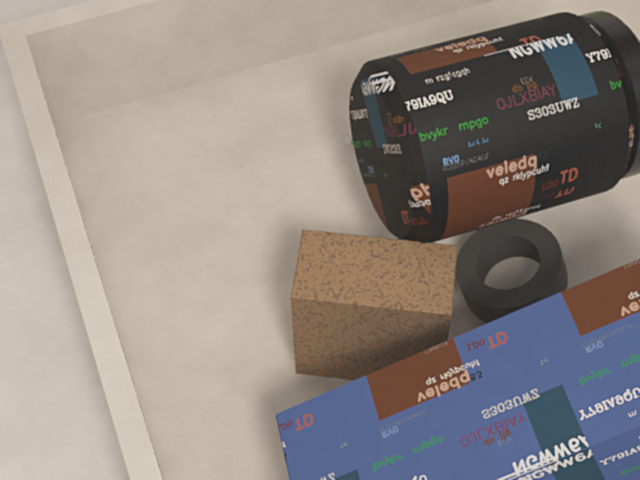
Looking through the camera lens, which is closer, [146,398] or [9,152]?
[146,398]

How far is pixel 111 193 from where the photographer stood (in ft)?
2.100

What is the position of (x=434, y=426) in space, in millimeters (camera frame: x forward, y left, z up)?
(458, -45, -73)

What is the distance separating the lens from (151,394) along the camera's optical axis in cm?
57.2

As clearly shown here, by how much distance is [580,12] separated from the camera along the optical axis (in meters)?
0.711

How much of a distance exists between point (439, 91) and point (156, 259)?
0.192m

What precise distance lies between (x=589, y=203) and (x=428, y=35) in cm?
14.8

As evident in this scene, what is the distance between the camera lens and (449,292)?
51.6 cm

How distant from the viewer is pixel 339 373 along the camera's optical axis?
0.570 m

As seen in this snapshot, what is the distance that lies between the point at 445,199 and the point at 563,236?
0.137 meters

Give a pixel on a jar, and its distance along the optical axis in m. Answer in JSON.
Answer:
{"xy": [498, 123], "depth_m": 0.505}

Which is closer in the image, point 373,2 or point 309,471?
point 309,471

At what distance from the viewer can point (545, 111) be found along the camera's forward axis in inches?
20.06

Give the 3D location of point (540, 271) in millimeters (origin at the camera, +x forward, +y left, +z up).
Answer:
(570, -107, -15)

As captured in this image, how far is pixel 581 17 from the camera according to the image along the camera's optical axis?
1.803ft

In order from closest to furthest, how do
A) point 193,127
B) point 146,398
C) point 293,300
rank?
point 293,300
point 146,398
point 193,127

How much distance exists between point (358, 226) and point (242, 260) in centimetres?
6.5

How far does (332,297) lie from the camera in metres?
0.515
